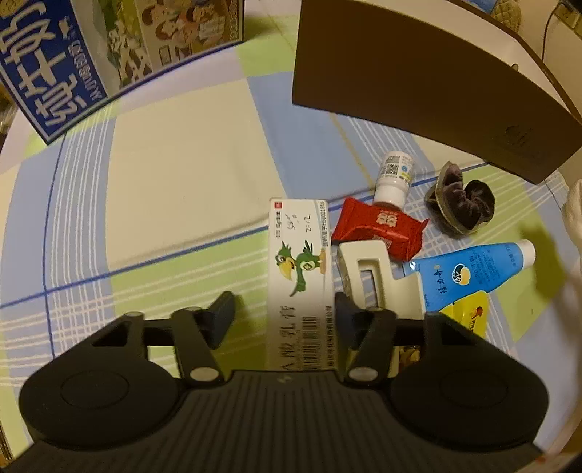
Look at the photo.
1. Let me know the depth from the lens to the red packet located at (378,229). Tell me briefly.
Somewhere near 169 millimeters.
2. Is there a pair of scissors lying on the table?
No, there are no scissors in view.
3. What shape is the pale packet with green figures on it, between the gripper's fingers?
A long, thin rectangle
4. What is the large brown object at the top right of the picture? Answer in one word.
Box
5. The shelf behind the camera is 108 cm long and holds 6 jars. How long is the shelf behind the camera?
The shelf is 108 cm long.
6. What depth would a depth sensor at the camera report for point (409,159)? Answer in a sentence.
It's 193 millimeters away.
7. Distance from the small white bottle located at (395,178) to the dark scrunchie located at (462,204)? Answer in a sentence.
That's roughly 57 millimeters.
